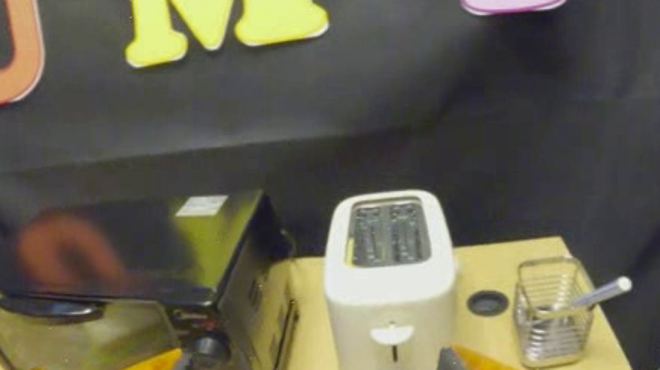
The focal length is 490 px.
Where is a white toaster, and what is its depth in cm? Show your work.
Pixel: (387, 255)
Edge pixels: (325, 291), (452, 291)
Apparent size = 452 - 325 = 127 px
Real size ≈ 11.3 cm
Depth = focal length · real size / apparent size = 490 · 11.3 / 127 = 43.6 cm
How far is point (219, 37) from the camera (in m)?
0.756
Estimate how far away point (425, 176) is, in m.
0.770
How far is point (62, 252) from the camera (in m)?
0.493
